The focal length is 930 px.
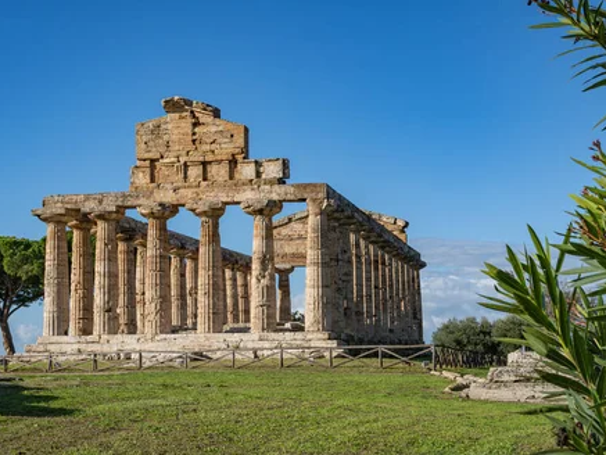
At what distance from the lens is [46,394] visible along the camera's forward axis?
70.2ft

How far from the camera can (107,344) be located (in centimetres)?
4045

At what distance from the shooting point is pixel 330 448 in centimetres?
1493

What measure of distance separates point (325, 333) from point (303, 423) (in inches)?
798

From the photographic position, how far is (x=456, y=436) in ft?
51.1

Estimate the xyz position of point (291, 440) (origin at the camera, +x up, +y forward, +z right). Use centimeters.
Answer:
(-359, 1563, -19)

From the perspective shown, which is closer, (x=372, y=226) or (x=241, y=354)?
(x=241, y=354)

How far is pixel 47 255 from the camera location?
44.1 metres

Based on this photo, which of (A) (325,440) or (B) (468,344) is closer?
(A) (325,440)

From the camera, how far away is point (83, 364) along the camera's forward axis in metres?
35.9

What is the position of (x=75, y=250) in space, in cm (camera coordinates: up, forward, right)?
(-110, 4446, -1091)

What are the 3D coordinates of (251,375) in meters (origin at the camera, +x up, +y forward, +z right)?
(-4.39, 27.52, -1.52)

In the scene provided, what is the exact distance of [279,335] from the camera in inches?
1484

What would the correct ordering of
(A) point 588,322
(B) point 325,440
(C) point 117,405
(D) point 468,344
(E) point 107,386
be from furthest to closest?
(D) point 468,344
(E) point 107,386
(C) point 117,405
(B) point 325,440
(A) point 588,322

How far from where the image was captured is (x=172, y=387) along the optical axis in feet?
78.2

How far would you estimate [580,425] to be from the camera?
4.71 meters

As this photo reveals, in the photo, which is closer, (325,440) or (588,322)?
(588,322)

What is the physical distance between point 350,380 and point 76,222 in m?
23.0

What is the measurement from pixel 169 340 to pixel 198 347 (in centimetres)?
191

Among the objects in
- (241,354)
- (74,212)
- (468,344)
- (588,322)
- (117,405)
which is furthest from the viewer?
(468,344)

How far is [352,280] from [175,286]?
10313mm

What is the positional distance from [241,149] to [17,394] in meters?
21.3

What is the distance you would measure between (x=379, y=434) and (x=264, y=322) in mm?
23785
